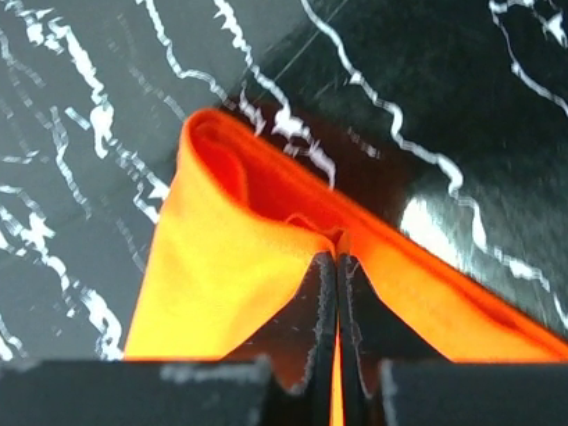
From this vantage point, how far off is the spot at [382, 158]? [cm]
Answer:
16.2 centimetres
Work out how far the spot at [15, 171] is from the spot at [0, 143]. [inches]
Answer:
0.5 inches
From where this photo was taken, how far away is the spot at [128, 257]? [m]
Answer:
0.243 metres
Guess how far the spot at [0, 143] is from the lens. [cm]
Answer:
25.1 centimetres
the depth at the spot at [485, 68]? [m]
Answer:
0.136 metres
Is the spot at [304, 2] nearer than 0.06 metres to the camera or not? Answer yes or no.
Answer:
No
